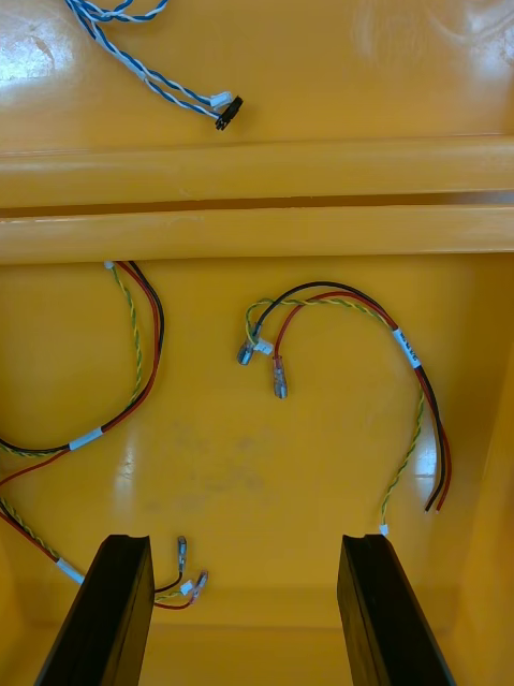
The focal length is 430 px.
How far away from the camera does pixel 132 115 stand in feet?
0.579

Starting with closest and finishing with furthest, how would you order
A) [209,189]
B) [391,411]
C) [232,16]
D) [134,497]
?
[209,189], [232,16], [391,411], [134,497]

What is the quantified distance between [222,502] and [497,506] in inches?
6.10

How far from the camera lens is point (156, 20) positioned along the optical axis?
163 mm

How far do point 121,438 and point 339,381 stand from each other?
4.91 inches

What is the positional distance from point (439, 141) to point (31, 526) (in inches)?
11.70

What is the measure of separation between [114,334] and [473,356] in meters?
0.183

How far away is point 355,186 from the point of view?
0.129 meters

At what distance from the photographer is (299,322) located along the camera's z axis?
21.0 cm

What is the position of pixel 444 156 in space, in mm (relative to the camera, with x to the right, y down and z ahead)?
(56, -55, 125)

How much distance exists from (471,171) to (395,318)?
9.1cm

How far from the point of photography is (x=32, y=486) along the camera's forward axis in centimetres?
25.0

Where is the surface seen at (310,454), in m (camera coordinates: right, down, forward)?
(0.030, 0.063, 0.239)

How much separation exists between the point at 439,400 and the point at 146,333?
15.7cm

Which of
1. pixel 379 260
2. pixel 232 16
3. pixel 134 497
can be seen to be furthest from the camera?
pixel 134 497

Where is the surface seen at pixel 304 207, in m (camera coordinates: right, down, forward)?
(0.015, -0.042, 0.131)

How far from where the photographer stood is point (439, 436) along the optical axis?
231mm

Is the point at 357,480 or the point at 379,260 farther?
the point at 357,480

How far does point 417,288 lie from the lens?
203 mm

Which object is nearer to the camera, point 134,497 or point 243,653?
point 134,497

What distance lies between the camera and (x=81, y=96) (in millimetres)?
174

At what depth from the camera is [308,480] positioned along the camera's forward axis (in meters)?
0.246
